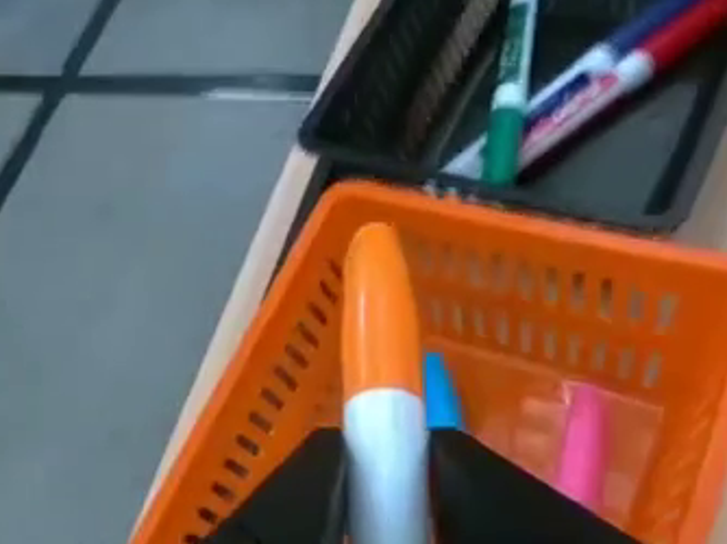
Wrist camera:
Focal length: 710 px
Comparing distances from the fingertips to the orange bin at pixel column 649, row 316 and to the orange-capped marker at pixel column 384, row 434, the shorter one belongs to the orange-capped marker.
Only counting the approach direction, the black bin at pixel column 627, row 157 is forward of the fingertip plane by 14 cm.
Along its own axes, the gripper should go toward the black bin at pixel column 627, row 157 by 9 cm right and 3 cm up.
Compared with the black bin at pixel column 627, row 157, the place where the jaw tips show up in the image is lower.
